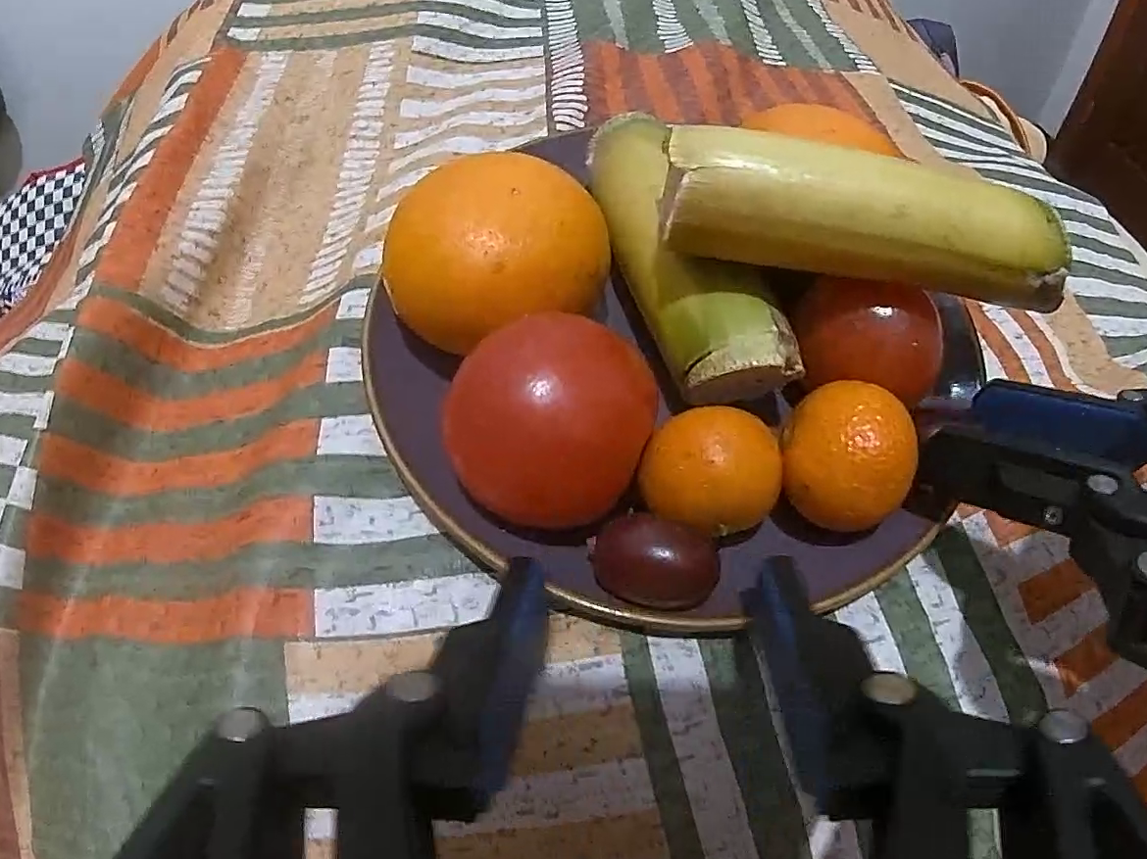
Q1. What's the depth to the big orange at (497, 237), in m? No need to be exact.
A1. 0.14 m

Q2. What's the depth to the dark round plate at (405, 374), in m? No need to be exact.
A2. 0.16 m

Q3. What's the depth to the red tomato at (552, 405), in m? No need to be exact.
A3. 0.12 m

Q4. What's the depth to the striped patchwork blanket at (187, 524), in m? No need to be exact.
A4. 0.13 m

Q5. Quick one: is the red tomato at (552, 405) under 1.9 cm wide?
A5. No

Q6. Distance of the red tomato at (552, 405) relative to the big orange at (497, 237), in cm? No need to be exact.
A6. 5 cm

